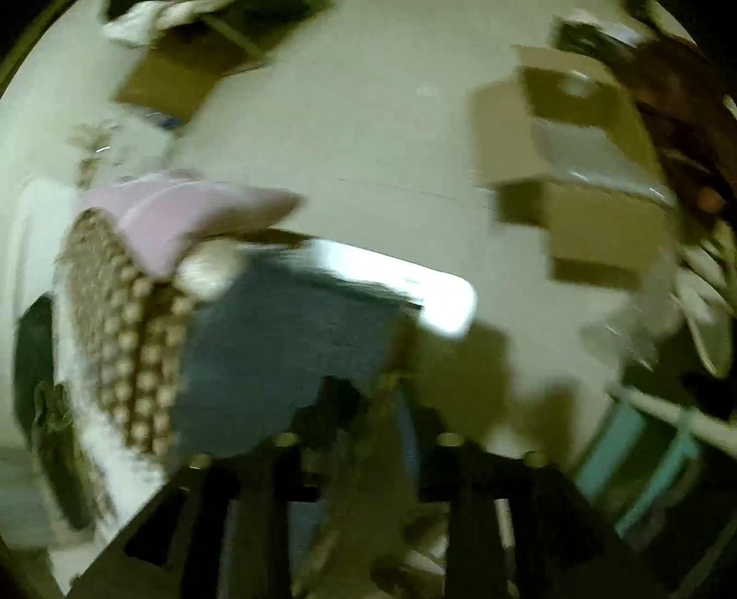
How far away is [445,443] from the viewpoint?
70 mm

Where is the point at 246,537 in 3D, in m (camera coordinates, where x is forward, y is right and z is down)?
(0.039, -0.024, 0.045)

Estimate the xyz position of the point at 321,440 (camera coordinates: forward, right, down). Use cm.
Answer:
(7.5, -1.3, 3.7)

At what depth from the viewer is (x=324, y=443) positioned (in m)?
0.075

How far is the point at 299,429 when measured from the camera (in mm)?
79

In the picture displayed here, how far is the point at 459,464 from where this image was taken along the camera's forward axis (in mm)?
61

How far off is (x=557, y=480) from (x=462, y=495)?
0.026 meters

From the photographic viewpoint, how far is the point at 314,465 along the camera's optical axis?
0.230 feet

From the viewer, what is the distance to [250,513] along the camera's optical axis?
4.5 cm

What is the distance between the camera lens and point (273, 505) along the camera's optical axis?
0.049 m

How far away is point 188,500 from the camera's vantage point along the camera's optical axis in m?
0.046

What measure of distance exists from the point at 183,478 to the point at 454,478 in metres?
0.070

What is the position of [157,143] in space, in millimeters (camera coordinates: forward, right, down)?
(810, -920, -740)

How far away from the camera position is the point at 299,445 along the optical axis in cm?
7.0
